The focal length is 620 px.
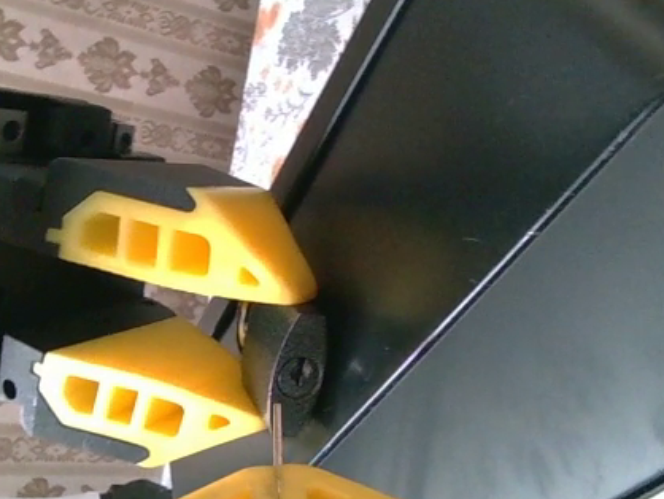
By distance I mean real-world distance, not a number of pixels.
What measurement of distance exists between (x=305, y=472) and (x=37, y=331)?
11.8 centimetres

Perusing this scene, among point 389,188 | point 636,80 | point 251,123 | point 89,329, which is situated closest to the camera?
point 636,80

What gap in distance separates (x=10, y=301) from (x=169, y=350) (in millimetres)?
47

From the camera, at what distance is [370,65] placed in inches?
6.16

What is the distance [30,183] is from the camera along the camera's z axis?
0.151m

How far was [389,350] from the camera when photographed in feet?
0.471

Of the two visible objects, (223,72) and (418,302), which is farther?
(223,72)

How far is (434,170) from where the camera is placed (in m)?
0.135

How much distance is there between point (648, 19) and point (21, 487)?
84.3 centimetres

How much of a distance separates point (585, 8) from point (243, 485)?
3.66 inches

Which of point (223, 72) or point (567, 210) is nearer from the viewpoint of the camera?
point (567, 210)

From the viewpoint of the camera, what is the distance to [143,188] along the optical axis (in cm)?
14.8

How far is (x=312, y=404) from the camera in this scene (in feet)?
0.526

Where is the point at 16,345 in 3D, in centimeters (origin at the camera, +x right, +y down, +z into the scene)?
(-8.7, 2.7, 16.3)

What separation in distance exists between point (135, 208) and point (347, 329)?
0.060 meters

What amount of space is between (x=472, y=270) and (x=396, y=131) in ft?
0.132

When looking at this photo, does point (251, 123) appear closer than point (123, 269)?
No

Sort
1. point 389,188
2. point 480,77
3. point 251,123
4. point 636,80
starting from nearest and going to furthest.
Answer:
point 636,80
point 480,77
point 389,188
point 251,123

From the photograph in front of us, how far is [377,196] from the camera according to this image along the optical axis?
151mm

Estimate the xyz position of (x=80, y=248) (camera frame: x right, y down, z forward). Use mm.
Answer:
(-64, 0, 152)

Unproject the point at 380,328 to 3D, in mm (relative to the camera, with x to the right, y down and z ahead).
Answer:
(11, 18, 146)

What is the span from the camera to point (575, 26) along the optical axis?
0.355 ft

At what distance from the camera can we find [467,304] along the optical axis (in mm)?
127
